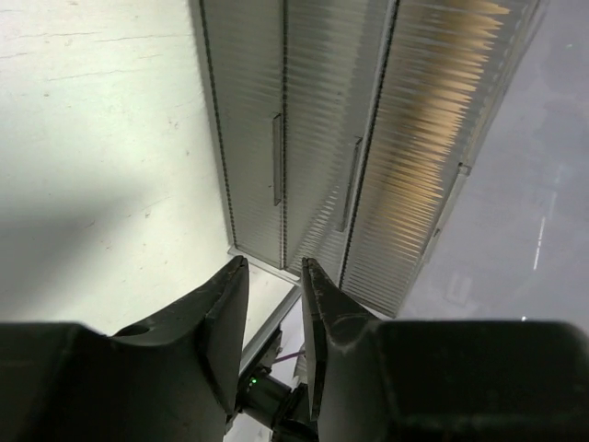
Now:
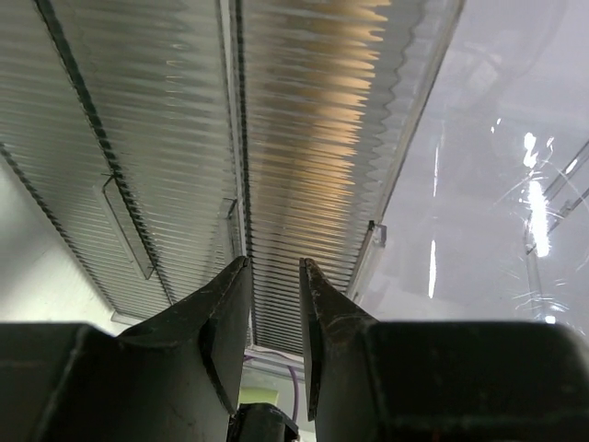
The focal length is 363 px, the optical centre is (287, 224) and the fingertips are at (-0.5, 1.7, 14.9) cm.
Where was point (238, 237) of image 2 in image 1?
[355, 169]
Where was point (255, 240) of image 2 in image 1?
[366, 182]
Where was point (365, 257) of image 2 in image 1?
[451, 192]
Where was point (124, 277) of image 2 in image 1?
[255, 205]
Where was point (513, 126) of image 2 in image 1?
out of view
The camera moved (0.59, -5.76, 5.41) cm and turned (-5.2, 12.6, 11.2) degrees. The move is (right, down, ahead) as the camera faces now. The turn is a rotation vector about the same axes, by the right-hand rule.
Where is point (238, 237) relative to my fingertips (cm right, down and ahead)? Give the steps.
In image 1: (355, 169)
Lens distortion: small
Corrected for the turn = (355, 169) rotated by (5.2, -12.6, -11.2) degrees = (260, 131)
Parallax in y = 131 - 237 = -106 px
Pixels from centre = 131 - 224 = -93 px
Depth = (focal length * move down - pixels from centre * move ahead) / parallax = (363 * (-5.76) - (-93) * 5.41) / (-106) = (-2090.88 - (-503.13)) / (-106) = -1587.75 / (-106) = 15.0 cm
Right of the camera = (x - centre x) * depth / focal length = (238 - 287) * 15.0 / 363 = -2.0 cm
Down from the camera = (y - centre y) * depth / focal length = (237 - 224) * 15.0 / 363 = 0.5 cm
From the fingertips = (right, down, depth) - fingertips = (-2.0, 0.5, 15.0) - (-0.5, 1.7, 14.9) = (-1.5, -1.2, 0.1) cm
Would closing now pinch that exact spot? maybe
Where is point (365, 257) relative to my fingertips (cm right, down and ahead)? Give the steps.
In image 1: (451, 192)
Lens distortion: small
Corrected for the turn = (451, 192) rotated by (5.2, -12.6, -11.2) degrees = (353, 140)
Parallax in y = 140 - 257 = -117 px
Pixels from centre = 140 - 224 = -84 px
Depth = (focal length * move down - pixels from centre * move ahead) / parallax = (363 * (-5.76) - (-84) * 5.41) / (-117) = (-2090.88 - (-454.44)) / (-117) = -1636.44 / (-117) = 14.0 cm
Right of the camera = (x - centre x) * depth / focal length = (365 - 287) * 14.0 / 363 = 3.0 cm
Down from the camera = (y - centre y) * depth / focal length = (257 - 224) * 14.0 / 363 = 1.3 cm
From the fingertips = (right, down, depth) - fingertips = (3.0, 1.3, 14.0) - (-0.5, 1.7, 14.9) = (3.5, -0.4, -0.9) cm
Would closing now pinch that exact spot? maybe
